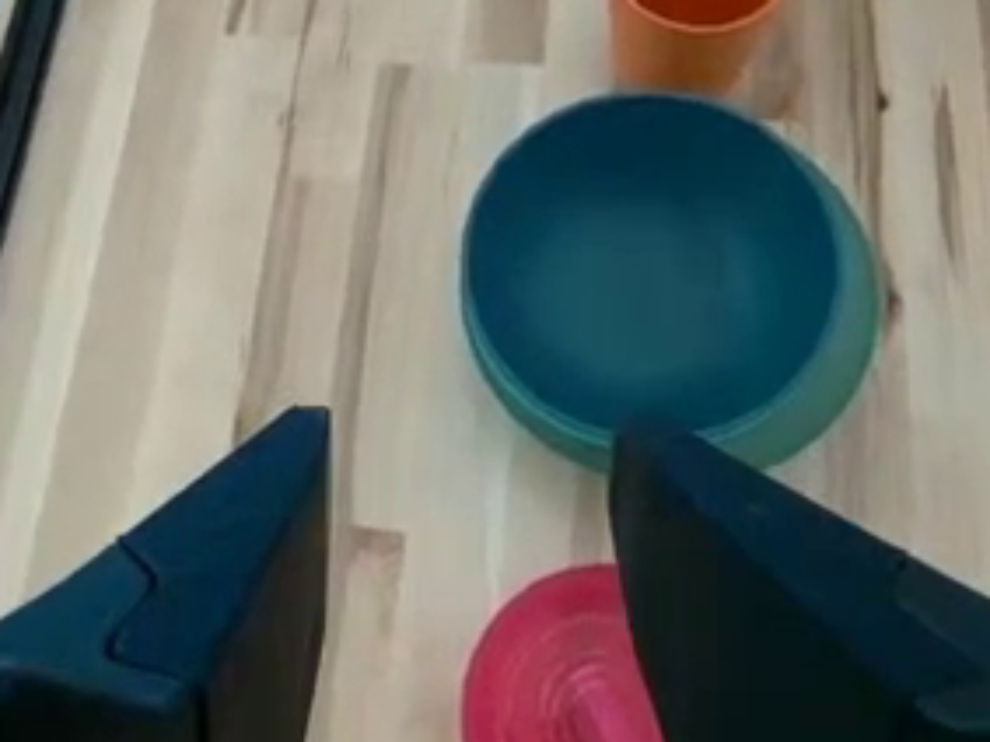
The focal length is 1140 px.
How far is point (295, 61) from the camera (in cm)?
61.8
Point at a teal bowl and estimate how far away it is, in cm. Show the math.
Location: (659, 278)
Endpoints: (460, 285), (876, 276)
Size in pixels = √((876 - 460)² + (285 - 276)²) = 416 px
Real size ≈ 16.8 cm
Distance from the camera = focal length × real size / size in pixels = 1140 × 16.8 / 416 = 46.0 cm
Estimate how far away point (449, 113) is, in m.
0.595
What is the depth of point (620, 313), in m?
0.501
